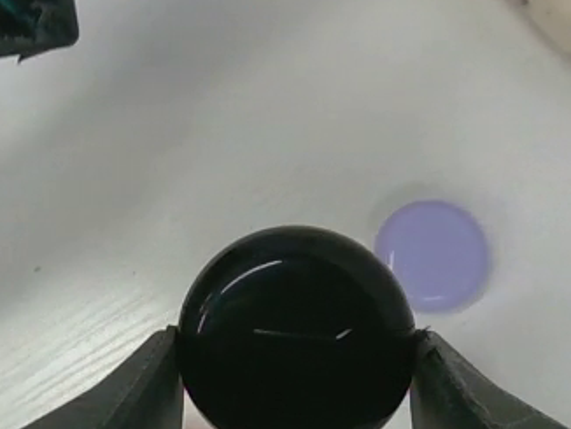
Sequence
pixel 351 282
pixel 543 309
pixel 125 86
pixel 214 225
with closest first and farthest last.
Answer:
1. pixel 351 282
2. pixel 543 309
3. pixel 214 225
4. pixel 125 86

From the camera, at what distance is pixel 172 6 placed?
351 millimetres

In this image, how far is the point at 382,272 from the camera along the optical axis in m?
0.134

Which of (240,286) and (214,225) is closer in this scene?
(240,286)

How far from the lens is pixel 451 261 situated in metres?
0.288

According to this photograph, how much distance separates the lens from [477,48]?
33.0 centimetres

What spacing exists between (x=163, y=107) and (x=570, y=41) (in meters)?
0.189

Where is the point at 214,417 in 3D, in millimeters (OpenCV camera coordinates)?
(-14, 41, 134)

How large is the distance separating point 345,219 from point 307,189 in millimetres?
23

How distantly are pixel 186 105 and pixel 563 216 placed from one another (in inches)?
7.25

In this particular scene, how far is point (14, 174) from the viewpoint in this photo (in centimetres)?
33.8

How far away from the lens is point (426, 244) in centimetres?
29.1

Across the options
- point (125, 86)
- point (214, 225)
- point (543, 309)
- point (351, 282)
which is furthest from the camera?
point (125, 86)

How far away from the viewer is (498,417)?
9.3cm

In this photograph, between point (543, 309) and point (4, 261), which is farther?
point (4, 261)

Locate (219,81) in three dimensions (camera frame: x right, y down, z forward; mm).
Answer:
(-32, -64, 339)

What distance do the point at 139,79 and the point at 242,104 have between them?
5.3cm

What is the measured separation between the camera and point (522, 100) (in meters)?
0.321

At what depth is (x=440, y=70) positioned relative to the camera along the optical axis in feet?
1.078

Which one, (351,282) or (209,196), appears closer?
(351,282)

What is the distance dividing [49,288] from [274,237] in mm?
217

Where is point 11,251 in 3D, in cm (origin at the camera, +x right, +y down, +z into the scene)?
(-13.0, 1.8, 32.8)
